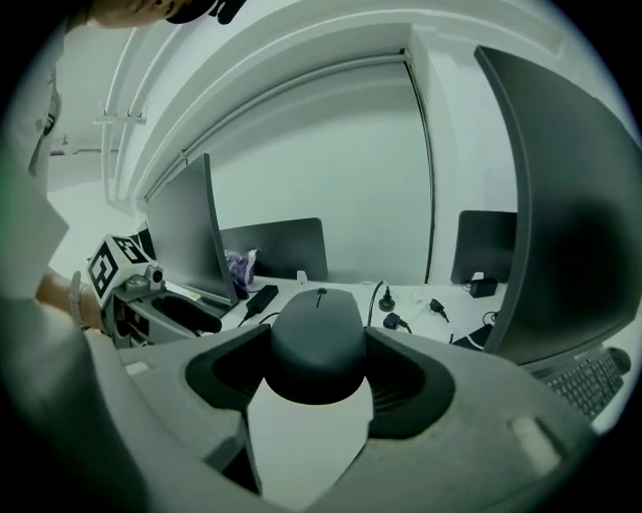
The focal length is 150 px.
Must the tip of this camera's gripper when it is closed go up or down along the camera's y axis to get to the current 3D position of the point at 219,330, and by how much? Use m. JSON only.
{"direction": "down", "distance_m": 0.059}

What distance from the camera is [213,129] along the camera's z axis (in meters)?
0.743

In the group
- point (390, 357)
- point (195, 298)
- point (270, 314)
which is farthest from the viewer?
point (195, 298)

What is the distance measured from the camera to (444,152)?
17.91 inches

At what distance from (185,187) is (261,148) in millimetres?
645

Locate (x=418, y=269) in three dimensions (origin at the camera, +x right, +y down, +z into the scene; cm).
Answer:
(48.9, 6.9, 66.2)

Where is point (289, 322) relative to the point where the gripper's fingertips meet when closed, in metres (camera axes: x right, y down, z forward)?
(-0.014, -0.005, -0.004)

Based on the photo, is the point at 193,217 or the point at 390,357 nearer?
the point at 390,357

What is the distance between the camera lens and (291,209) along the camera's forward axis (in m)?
0.785

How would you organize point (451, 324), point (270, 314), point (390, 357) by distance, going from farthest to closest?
point (270, 314) → point (451, 324) → point (390, 357)

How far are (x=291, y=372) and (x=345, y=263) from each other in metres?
0.722

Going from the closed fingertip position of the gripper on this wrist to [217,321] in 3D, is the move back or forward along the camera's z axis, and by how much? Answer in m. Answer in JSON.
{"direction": "forward", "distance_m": 0.083}

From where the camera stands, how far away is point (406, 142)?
1.650 feet

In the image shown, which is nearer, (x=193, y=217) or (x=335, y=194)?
(x=193, y=217)

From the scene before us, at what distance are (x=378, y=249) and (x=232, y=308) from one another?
0.670 m

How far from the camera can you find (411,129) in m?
0.474

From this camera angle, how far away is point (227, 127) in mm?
735

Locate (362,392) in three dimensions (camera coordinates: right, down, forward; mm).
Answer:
(74, 232, 198)

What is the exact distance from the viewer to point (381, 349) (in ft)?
0.264

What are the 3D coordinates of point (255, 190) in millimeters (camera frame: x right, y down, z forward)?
(-376, -380, 820)

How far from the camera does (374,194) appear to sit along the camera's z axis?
2.056ft

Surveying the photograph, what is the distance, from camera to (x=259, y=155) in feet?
2.422

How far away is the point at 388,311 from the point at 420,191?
1.757ft

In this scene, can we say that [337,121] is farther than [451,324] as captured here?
Yes

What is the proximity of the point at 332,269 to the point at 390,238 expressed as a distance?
340mm

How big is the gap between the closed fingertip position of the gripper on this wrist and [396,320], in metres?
0.253

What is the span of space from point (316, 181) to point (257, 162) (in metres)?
0.389
